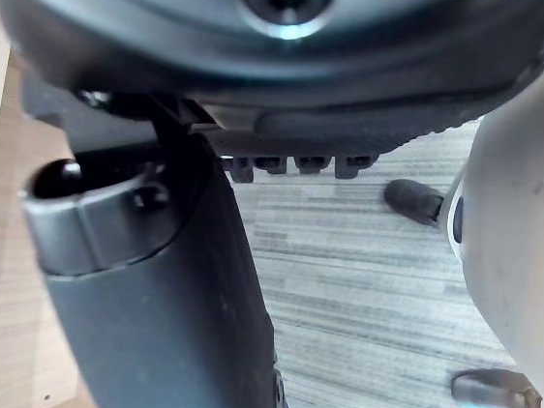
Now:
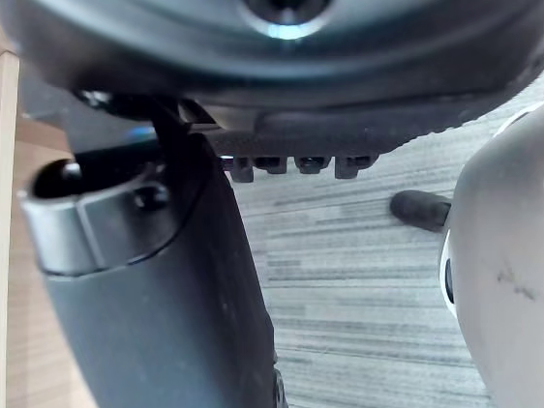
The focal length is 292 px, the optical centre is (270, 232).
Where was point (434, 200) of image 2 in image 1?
[427, 192]
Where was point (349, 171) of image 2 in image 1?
on the gripper
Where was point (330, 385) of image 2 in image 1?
[298, 357]
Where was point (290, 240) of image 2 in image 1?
[280, 213]
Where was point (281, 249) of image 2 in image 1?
[269, 221]
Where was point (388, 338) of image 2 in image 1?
[360, 320]
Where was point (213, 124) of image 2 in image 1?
on the gripper
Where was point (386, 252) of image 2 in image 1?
[372, 237]
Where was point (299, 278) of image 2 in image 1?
[283, 252]
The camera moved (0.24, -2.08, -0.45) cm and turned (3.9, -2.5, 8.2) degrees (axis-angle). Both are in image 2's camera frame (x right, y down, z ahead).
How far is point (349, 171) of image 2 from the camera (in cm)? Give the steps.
In image 1: it moves with the camera, so can't triangulate
Depth ~ 11.8 cm
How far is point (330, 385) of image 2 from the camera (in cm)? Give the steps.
In image 1: (298, 357)
Lens distortion: small
With the camera's turn undone = (298, 357) rotated by (-3.9, 2.5, -8.2) degrees = (332, 376)
Shift in y = 376 - 385 = -9 px, too small to triangulate
Depth ~ 61.2 cm
